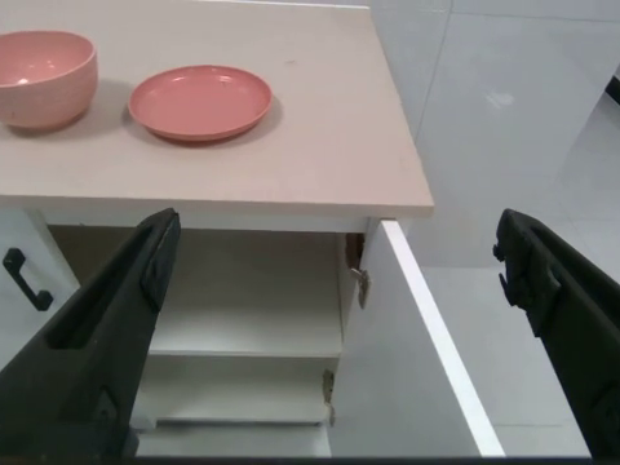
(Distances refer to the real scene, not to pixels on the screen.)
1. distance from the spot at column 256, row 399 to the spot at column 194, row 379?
14.6 centimeters.
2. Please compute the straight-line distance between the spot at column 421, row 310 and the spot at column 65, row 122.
43.9 centimeters.
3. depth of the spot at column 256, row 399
90.1 centimeters.
